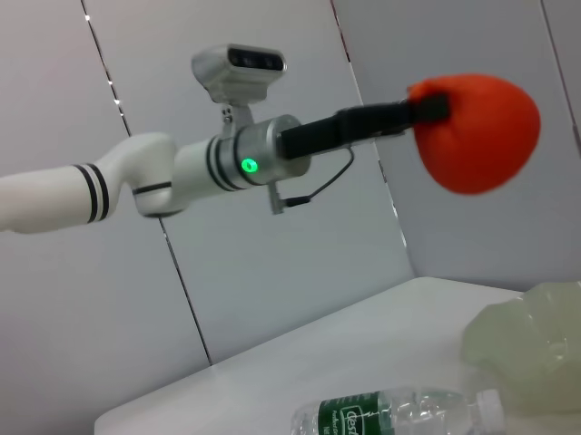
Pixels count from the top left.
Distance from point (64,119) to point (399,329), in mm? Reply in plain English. It comes to 570 mm.
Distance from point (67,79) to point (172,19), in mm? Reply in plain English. It comes to 183 mm.
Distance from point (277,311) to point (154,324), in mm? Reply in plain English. It comes to 199 mm.
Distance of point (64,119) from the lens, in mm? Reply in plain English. I'd say 809 mm.
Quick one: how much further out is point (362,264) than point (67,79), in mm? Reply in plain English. Looks like 162 mm.
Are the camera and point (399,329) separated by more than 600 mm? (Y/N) Y
